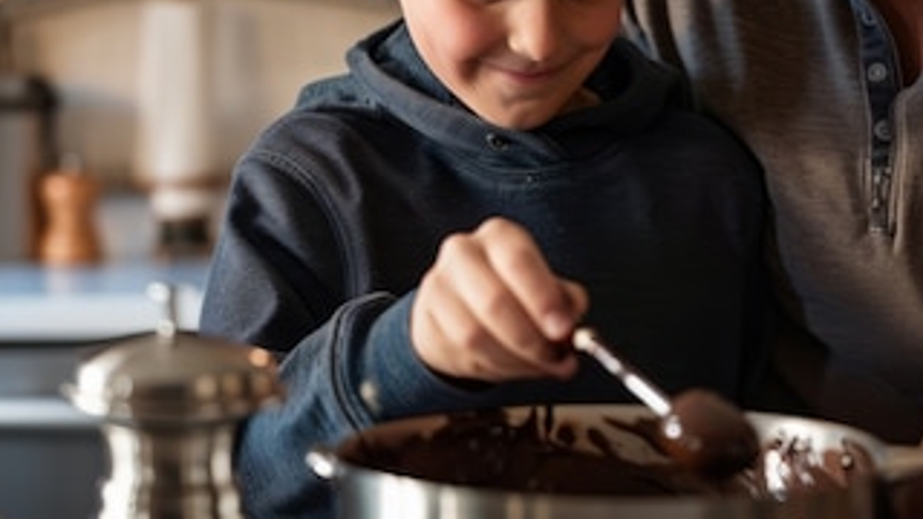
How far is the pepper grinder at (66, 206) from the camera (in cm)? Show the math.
Edge pixels: (68, 159), (74, 266)
Real size ~ 14.5 cm
Apparent size = sqrt((74 - 68)**2 + (266 - 159)**2) = 107 px
Focal length ~ 2510 px
Distance = focal length * real size / apparent size = 2510 * 14.5 / 107 = 340.1 cm
